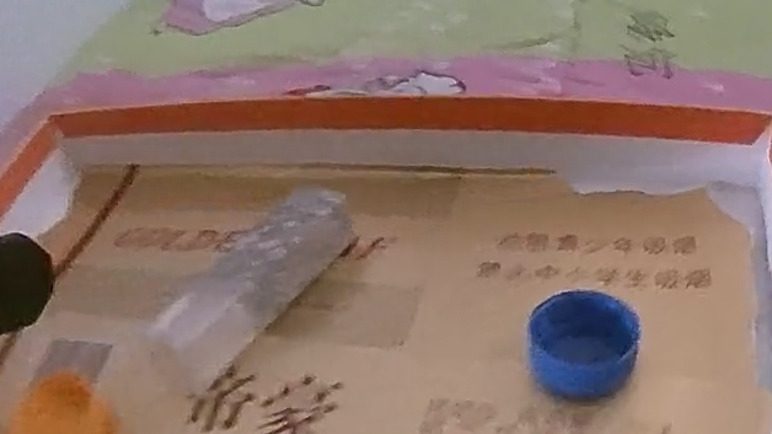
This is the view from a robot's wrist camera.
- the blue cap width estimate: 0.03 m
- camera-to-blue cap distance: 0.21 m
